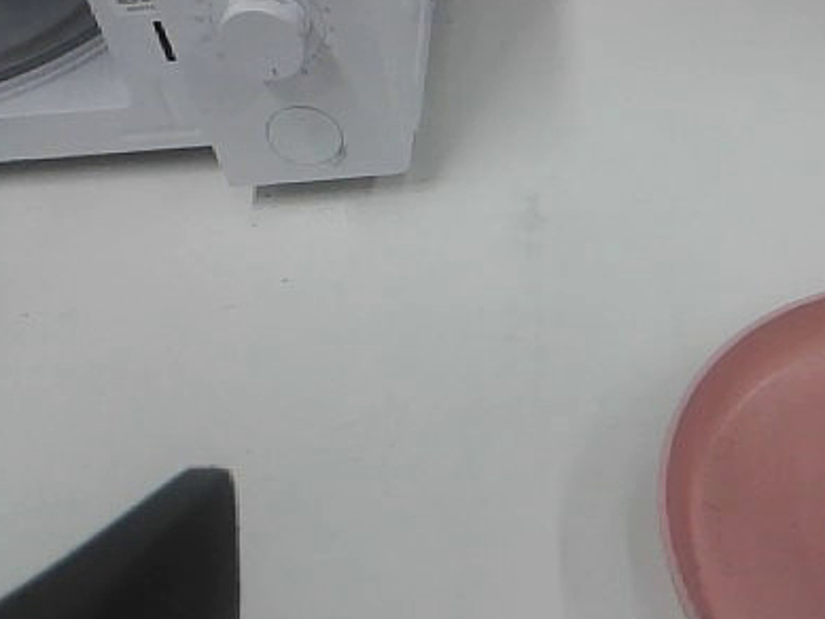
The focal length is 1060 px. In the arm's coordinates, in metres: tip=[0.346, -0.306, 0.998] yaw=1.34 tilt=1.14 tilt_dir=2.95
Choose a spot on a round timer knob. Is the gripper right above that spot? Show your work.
Round timer knob: at (266, 26)
Spot straight below the gripper: below the image
Error right in the image ≈ -0.123 m
Error up in the image ≈ 0.318 m
Image right, in the arm's axes = (cos(yaw), sin(yaw)) = (cos(1.34), sin(1.34)) = (0.229, 0.973)
Image up, in the arm's axes = (-sin(yaw), cos(yaw)) = (-0.973, 0.229)
Move = error right * image right + error up * image up = -0.123 * (0.229, 0.973) + 0.318 * (-0.973, 0.229) = (-0.338, -0.047) m
Goal = tip + move = (0.346, -0.306) + (-0.338, -0.047) = (0.008, -0.353) m
Distance to move = sqrt((-0.338)^2 + (-0.047)^2) = 0.341 m
Lined up (within 0.02 m)? 0.341 >= 0.02, so no
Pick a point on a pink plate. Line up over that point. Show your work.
Pink plate: at (794, 416)
Spot straight below the gripper: below the image
Error right in the image ≈ 0.081 m
Error up in the image ≈ 0.186 m
Image right, in the arm's axes = (cos(yaw), sin(yaw)) = (cos(1.34), sin(1.34)) = (0.229, 0.973)
Image up, in the arm's axes = (-sin(yaw), cos(yaw)) = (-0.973, 0.229)
Move = error right * image right + error up * image up = 0.081 * (0.229, 0.973) + 0.186 * (-0.973, 0.229) = (-0.162, 0.121) m
Goal = tip + move = (0.346, -0.306) + (-0.162, 0.121) = (0.184, -0.185) m
Distance to move = sqrt((-0.162)^2 + 0.121^2) = 0.202 m
Already lined up (within 0.02 m)? 0.202 >= 0.02, so no
